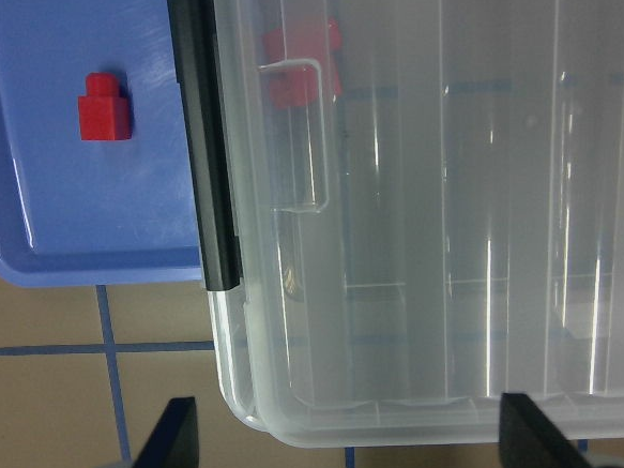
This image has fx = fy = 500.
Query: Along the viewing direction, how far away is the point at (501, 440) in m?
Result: 0.146 meters, roughly.
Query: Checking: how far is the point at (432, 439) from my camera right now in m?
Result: 0.319 meters or so.
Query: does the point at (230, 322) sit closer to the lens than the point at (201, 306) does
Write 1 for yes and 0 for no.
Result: 1
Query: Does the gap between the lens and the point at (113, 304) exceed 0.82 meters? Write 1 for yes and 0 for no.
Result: 0
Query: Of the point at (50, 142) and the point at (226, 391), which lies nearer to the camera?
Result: That would be the point at (226, 391).
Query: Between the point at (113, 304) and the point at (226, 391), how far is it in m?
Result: About 0.227 meters apart.
